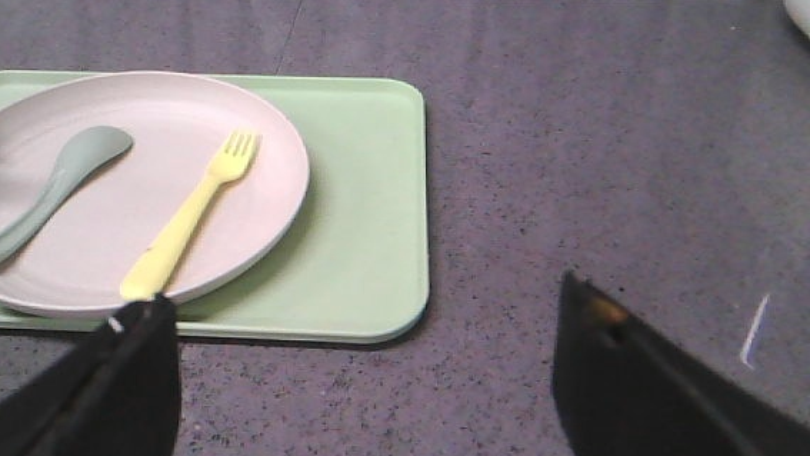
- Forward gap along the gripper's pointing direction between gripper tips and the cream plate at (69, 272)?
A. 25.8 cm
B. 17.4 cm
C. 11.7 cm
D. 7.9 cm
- A
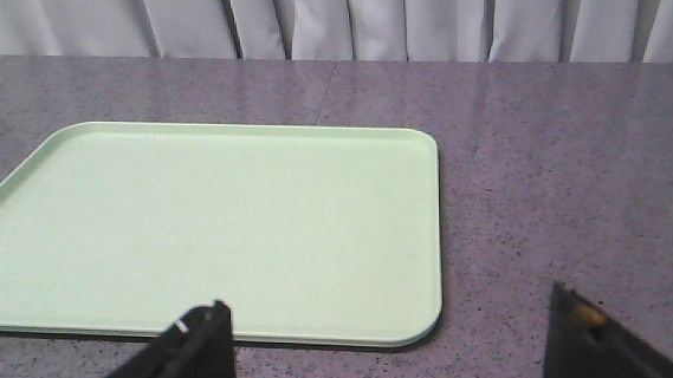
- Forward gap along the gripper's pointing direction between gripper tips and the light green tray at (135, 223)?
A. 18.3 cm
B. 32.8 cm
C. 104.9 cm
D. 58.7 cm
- B
